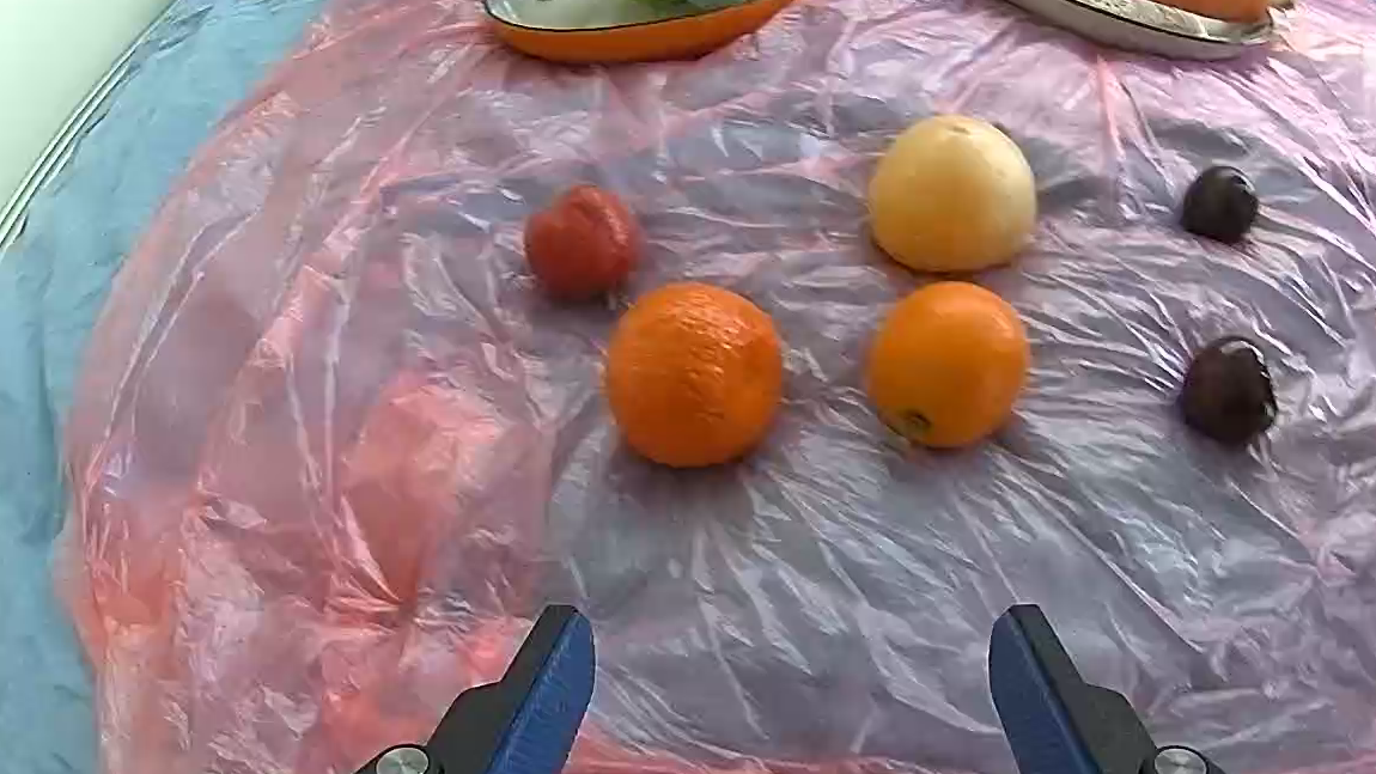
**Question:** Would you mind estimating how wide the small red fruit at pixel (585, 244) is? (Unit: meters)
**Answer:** About 0.033 m, judging by the image.

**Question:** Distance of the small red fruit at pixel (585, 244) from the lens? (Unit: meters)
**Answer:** Estimated at 0.195 m.

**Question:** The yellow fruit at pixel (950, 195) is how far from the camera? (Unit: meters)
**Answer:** Roughly 0.198 m from the viewpoint.

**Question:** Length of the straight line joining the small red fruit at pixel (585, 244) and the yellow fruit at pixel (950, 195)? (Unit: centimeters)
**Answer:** The distance is about 10.4 cm.

